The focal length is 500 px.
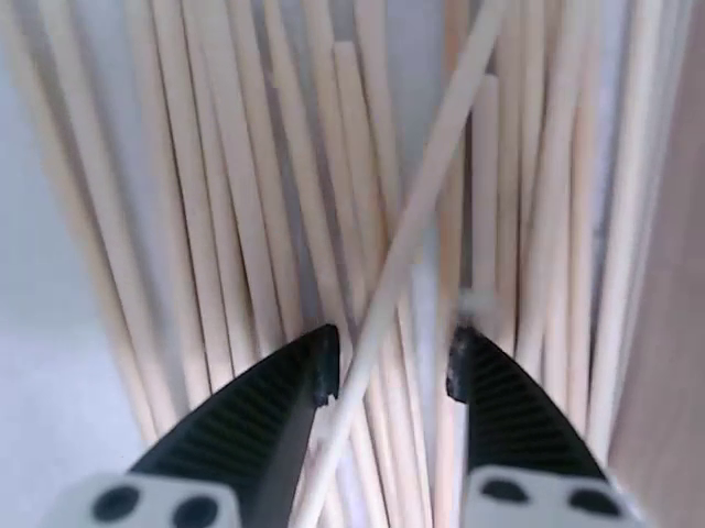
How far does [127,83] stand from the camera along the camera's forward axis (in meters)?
0.11

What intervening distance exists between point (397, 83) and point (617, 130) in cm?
5.2

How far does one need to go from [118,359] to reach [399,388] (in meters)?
0.07

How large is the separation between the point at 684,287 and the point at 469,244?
2.25 inches

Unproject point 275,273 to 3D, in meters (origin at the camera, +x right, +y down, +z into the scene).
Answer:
(-0.021, 0.002, 0.120)

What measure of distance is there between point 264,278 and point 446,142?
0.174ft

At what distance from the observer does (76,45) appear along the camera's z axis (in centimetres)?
10.5

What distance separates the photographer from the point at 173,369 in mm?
128

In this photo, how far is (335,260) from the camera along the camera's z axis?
4.77 inches

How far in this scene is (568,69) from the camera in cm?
10.8

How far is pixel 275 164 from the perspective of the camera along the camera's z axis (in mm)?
111

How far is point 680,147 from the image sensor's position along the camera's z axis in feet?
0.39

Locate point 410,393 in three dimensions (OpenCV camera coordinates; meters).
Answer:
(0.013, 0.035, 0.133)

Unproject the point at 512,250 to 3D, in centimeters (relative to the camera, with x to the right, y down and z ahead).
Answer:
(3.7, -0.3, 12.2)

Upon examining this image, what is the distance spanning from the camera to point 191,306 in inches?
4.77

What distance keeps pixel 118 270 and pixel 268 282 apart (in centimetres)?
3.5

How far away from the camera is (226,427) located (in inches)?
3.67

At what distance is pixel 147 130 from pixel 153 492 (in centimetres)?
7.3
